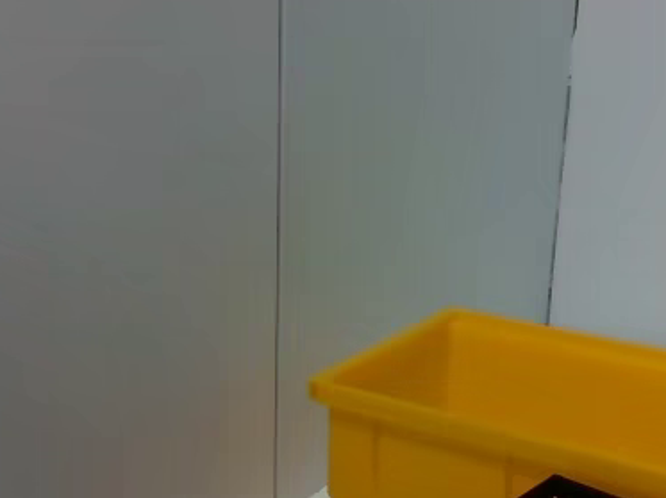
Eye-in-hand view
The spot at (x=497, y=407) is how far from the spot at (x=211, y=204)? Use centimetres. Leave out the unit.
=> 18.8
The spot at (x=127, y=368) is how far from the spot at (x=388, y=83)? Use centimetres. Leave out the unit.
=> 24.9
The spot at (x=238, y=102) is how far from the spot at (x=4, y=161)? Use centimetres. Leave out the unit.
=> 14.5
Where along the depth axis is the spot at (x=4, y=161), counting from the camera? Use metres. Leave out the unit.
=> 0.401
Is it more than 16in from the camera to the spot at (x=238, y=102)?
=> Yes
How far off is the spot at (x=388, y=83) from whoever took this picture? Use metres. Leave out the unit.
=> 0.635
